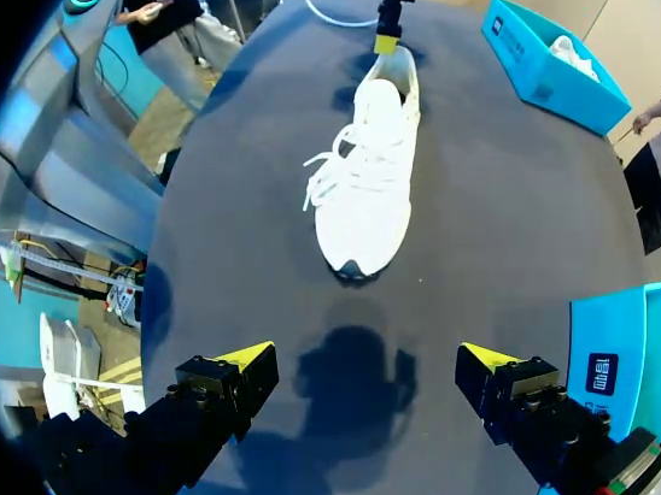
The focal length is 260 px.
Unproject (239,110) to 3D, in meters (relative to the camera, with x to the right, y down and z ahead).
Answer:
(-0.173, -0.246, 0.391)

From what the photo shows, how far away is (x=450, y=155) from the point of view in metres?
0.318

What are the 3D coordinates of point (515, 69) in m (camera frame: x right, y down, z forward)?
(0.377, -0.399, 0.334)

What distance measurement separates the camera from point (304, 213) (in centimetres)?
31.6

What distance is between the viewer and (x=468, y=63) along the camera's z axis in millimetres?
383

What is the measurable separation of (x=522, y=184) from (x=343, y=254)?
0.299 meters

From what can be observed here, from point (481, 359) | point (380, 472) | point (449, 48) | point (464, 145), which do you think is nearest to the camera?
point (481, 359)

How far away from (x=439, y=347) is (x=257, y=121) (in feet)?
1.401

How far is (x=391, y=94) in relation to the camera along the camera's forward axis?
0.242m

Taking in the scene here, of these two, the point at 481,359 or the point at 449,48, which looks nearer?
the point at 481,359

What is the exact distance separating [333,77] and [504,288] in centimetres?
44.4

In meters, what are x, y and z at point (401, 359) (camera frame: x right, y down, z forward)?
(0.076, 0.126, 0.255)

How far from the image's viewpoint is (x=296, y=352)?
0.891 ft

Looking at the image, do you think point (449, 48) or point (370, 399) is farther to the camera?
point (449, 48)

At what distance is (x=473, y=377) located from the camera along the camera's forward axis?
7.3cm

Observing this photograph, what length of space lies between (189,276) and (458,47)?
2.343 feet

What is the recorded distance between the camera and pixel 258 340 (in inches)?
11.02

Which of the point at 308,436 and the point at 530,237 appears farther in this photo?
the point at 530,237

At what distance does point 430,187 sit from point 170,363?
436 mm

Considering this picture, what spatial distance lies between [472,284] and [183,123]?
2029mm

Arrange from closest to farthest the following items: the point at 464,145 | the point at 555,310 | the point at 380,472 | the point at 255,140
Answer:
the point at 380,472 → the point at 555,310 → the point at 464,145 → the point at 255,140

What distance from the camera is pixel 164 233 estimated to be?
0.338 m

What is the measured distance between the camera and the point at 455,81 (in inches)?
14.39
